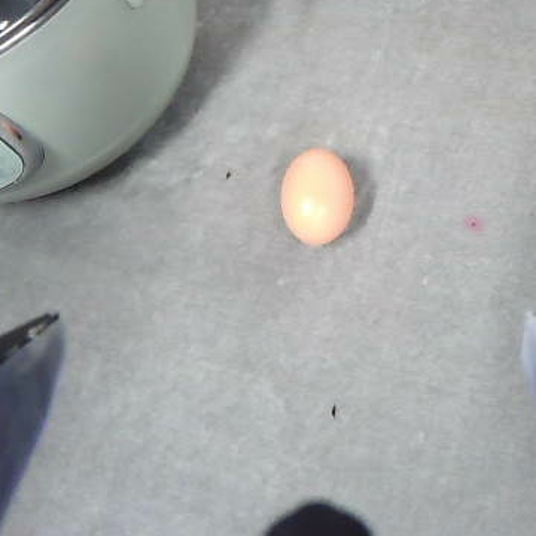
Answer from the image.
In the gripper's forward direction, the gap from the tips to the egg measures 24 centimeters.
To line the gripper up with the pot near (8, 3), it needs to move 20 centimeters to the left.
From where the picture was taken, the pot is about 46 centimeters away.
